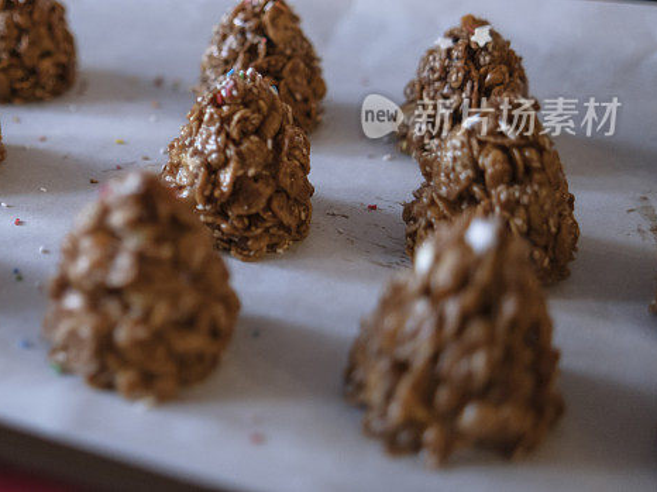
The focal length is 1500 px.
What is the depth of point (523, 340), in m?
0.38
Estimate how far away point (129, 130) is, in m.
0.52
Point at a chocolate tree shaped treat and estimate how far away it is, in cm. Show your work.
Location: (458, 348)
Edges: (430, 461), (495, 216)
Apparent span = sqrt((495 - 430)^2 + (461 - 216)^2) = 253 px
Real span: about 6.3 cm
Depth = focal length * real span / apparent span = 1500 * 6.3 / 253 = 37.4 cm
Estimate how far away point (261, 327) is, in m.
0.41
